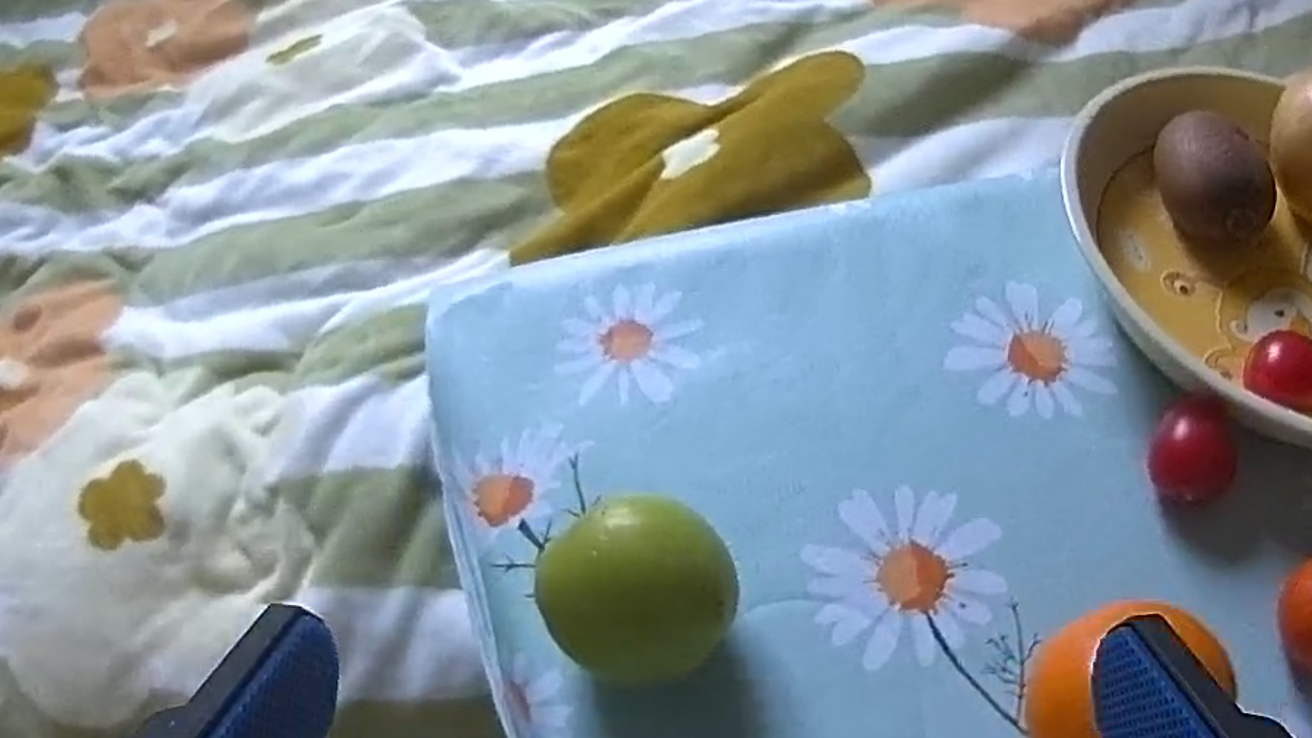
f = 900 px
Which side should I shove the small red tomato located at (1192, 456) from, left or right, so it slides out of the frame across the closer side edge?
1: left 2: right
1: left
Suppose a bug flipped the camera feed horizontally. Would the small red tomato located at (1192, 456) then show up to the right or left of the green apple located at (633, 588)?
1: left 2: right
1: left
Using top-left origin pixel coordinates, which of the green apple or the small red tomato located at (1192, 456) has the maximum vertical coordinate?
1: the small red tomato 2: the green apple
2: the green apple
